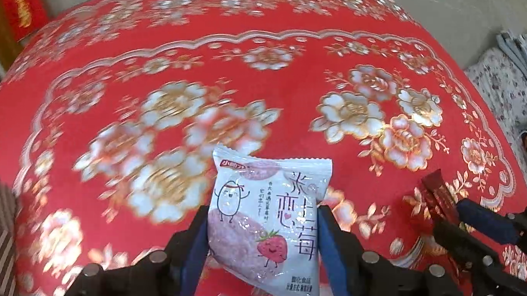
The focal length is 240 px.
**Question:** How wide must the gripper open to fit around the white packet? In centimetres, please. Digits only.
**Answer:** 5.1

**Question:** distance from camera to the white packet? In centimetres, please. Digits only.
**Answer:** 10.6

